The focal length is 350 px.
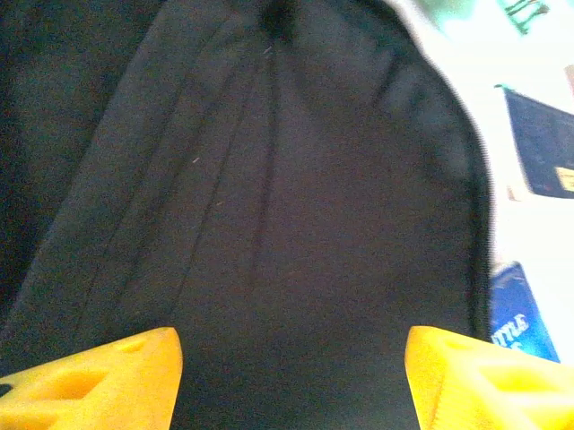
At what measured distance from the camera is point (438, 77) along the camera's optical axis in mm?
240

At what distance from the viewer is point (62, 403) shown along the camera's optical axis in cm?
6.0

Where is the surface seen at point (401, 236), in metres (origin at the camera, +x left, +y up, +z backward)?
(-0.072, -0.015, -0.224)

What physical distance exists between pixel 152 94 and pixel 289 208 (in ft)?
0.290

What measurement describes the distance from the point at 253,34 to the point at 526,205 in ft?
1.173

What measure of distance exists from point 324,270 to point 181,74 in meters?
0.123

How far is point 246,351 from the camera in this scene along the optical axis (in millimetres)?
167

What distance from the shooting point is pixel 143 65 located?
0.489 feet

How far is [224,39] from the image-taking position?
0.180 metres

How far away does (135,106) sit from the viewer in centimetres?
14.7

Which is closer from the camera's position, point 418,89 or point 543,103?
point 418,89

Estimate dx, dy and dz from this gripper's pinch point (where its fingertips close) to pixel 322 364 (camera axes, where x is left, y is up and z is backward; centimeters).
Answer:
(-1.6, -4.3, -8.7)

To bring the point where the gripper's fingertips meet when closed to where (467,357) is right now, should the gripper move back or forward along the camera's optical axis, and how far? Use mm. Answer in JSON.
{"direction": "back", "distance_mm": 22}

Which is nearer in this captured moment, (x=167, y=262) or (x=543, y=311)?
(x=167, y=262)

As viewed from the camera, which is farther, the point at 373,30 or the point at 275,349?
the point at 373,30

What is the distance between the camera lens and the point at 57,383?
2.70 inches

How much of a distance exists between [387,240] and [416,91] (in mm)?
106

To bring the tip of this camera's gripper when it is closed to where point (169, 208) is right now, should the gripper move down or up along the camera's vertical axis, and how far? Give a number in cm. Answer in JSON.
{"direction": "up", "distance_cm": 3.7}

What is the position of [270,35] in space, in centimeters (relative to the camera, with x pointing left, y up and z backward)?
(1.0, 10.3, -20.3)

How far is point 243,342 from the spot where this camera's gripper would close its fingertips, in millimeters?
83

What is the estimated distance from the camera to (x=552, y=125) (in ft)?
1.436

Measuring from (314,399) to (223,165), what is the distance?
0.127 m

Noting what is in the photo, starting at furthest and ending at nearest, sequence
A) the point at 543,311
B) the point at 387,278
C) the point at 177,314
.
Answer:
the point at 543,311 > the point at 387,278 > the point at 177,314

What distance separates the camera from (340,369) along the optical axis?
184 millimetres

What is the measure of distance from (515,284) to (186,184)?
1.036 feet

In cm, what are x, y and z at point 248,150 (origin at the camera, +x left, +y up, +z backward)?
(2.1, 3.4, -18.8)

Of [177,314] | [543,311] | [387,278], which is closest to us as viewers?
[177,314]
